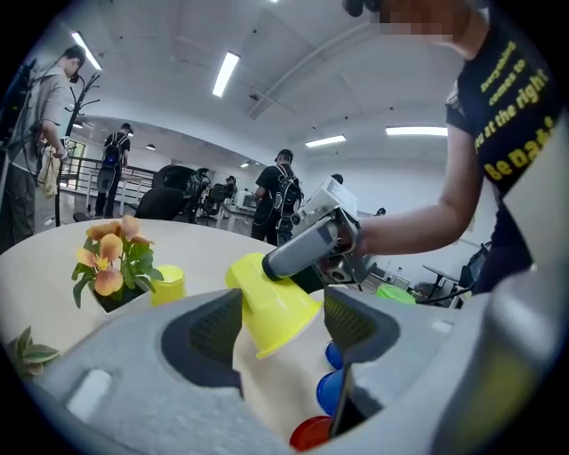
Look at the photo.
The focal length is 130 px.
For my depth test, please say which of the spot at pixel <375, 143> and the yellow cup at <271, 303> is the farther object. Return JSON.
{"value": "spot at pixel <375, 143>"}
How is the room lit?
It is brightly lit by long white ceiling lights.
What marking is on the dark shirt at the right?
Yellow lettering
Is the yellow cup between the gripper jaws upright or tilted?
It is tilted.
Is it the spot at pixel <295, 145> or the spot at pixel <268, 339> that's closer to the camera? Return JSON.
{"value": "spot at pixel <268, 339>"}
